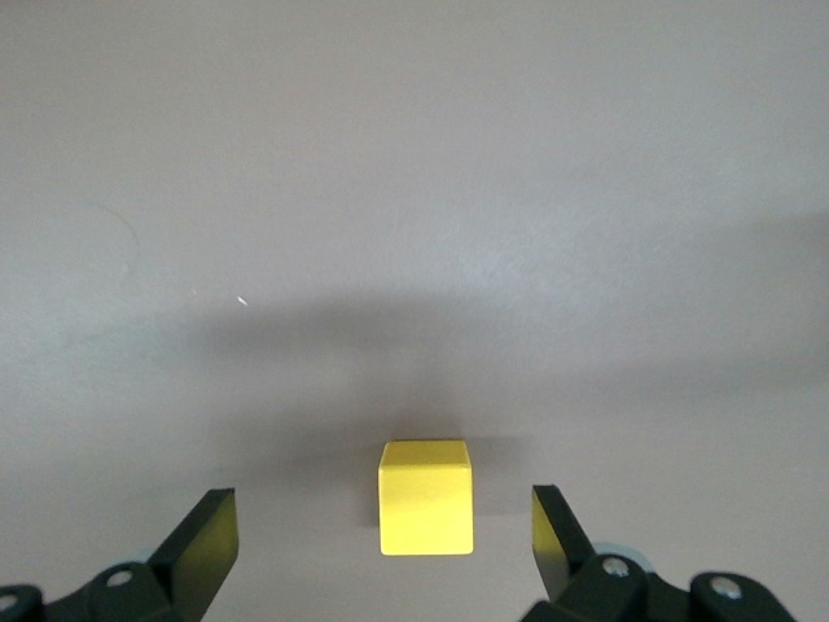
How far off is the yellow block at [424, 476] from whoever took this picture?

~10.1 inches.

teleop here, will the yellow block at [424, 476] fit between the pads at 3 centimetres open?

No.

